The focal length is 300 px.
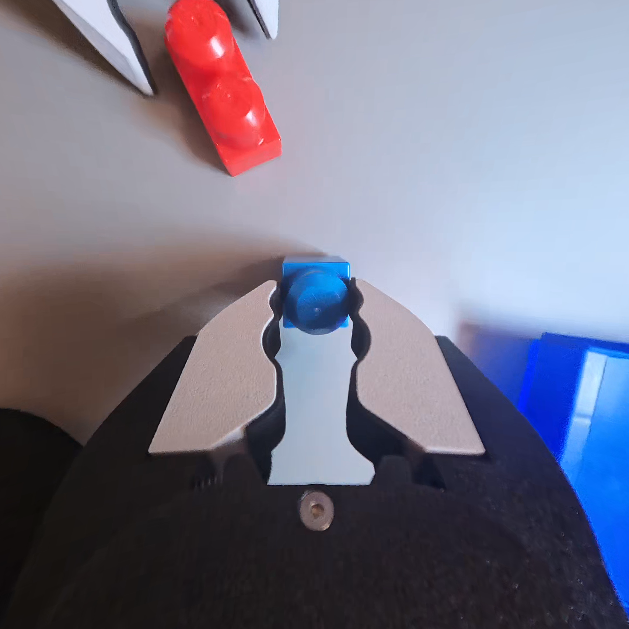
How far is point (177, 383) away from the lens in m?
0.079

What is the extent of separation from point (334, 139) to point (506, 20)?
4.94 inches

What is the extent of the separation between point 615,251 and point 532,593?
0.243 m

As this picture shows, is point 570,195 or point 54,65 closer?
point 54,65

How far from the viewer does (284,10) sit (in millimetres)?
156

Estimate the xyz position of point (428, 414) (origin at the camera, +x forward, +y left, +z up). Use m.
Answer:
(0.070, -0.027, -0.023)

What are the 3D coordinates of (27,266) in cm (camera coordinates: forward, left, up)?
(15.9, 15.4, 2.6)

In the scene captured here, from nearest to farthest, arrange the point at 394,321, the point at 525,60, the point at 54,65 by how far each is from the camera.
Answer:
the point at 394,321 < the point at 54,65 < the point at 525,60

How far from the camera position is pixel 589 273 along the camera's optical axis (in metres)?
0.195

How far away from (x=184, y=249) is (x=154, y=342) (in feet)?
0.184

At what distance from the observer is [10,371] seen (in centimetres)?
16.6

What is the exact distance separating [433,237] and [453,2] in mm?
134

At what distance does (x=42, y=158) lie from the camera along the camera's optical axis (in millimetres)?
153

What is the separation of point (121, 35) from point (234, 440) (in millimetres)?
176

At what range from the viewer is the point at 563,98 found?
0.583 ft

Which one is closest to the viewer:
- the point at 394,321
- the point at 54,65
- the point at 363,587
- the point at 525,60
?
the point at 363,587

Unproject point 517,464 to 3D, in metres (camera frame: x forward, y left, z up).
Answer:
(0.061, -0.041, -0.030)

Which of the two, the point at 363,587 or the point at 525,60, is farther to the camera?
the point at 525,60

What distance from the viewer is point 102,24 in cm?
12.3

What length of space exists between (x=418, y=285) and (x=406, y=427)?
0.434ft

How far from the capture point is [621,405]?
0.209m

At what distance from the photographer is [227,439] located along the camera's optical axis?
66mm
